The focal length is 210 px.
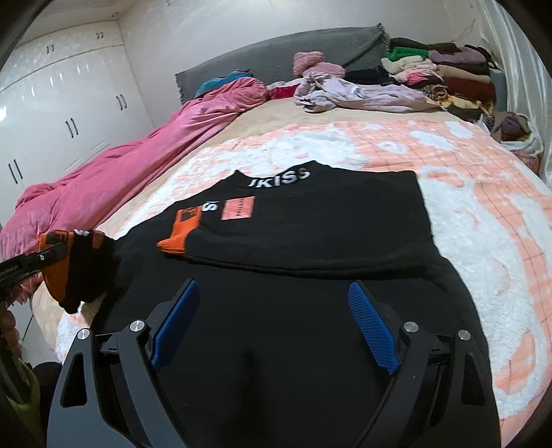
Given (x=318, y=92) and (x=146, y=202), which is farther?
(x=318, y=92)

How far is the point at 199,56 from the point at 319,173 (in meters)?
2.401

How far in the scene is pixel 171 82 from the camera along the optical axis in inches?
73.82

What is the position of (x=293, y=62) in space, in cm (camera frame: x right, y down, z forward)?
(16.1, -137.1, 137.1)

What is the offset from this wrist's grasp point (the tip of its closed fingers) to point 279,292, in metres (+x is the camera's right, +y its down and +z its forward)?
(0.003, 0.021, 0.048)

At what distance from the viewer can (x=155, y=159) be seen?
0.653m

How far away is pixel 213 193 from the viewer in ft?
1.090

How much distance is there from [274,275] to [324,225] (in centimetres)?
7.7

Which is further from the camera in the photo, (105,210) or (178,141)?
(178,141)

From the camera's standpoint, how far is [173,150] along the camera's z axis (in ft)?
2.330

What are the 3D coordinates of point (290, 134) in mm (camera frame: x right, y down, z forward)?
(43, -252, 538)

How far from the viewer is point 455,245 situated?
15.8 cm

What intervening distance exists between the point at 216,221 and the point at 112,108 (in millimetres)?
2680

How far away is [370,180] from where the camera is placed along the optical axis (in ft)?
0.846

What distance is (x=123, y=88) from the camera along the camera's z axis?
5.597ft

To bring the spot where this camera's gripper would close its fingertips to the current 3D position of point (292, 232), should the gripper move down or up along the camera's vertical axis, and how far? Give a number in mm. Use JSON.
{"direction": "up", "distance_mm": 30}

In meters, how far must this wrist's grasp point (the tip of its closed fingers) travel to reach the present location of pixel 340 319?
0.062

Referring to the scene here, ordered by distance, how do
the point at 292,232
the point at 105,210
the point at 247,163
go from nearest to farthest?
1. the point at 292,232
2. the point at 247,163
3. the point at 105,210

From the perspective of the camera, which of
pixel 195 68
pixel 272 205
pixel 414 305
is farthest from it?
pixel 195 68

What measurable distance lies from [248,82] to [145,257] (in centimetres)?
157.2

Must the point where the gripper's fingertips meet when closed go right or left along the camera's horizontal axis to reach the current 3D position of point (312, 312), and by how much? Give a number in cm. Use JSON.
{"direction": "right", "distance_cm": 2.9}

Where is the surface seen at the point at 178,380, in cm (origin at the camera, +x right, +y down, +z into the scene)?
(-8.0, 12.9, 12.8)

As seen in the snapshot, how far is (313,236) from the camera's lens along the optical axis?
21.5 cm

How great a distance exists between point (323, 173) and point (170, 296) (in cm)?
25.9

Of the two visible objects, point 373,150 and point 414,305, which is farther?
point 373,150

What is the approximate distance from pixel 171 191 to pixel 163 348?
0.478 meters

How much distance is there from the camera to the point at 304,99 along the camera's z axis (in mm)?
788
